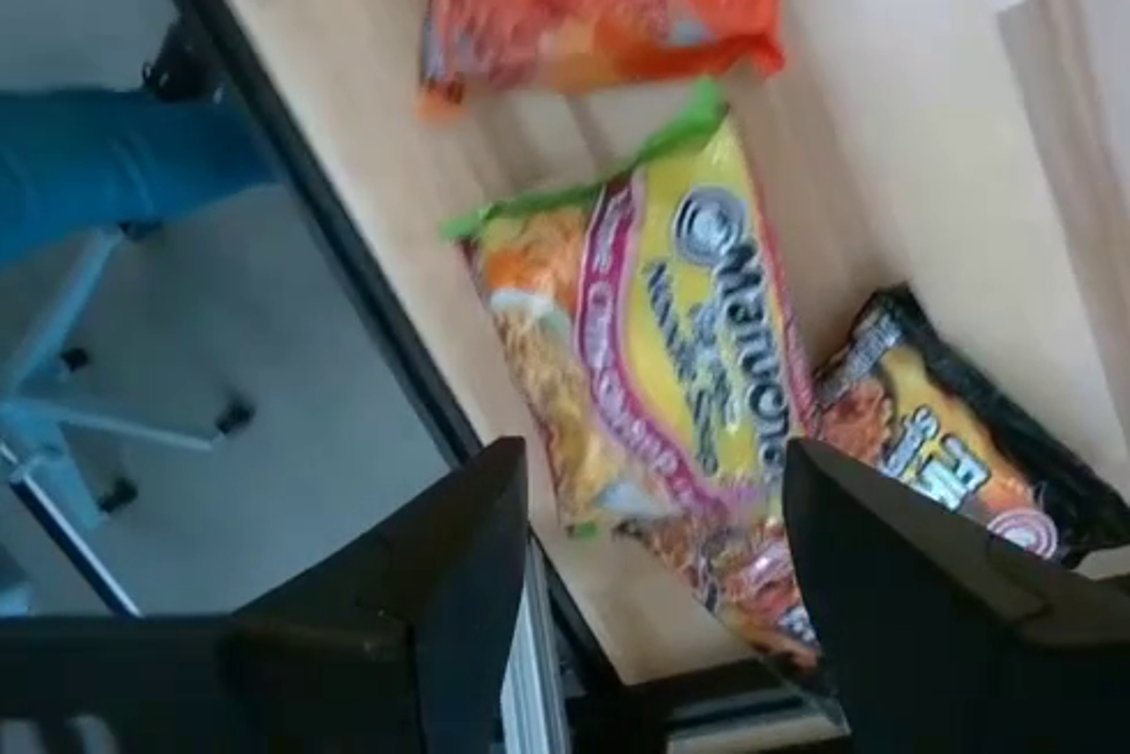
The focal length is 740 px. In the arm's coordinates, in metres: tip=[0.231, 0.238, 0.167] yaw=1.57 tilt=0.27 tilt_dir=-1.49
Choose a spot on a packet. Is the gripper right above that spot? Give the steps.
Packet: at (573, 5)
Going straight down, the gripper lands at: (734, 266)
Error right in the image ≈ -0.052 m
Error up in the image ≈ 0.070 m
Image right, in the arm's axes = (cos(yaw), sin(yaw)) = (cos(1.57), sin(1.57)) = (0.001, 1.000)
Image up, in the arm's axes = (-sin(yaw), cos(yaw)) = (-1.000, 0.001)
Move = error right × image right + error up × image up = -0.052 × (0.001, 1.000) + 0.070 × (-1.000, 0.001) = (-0.070, -0.052) m
New position = tip + move = (0.231, 0.238) + (-0.070, -0.052) = (0.161, 0.186) m
Length of the move = √((-0.070)² + (-0.052)²) = 0.087 m
Lined up (within 0.02 m)? 0.087 ≥ 0.02, so no
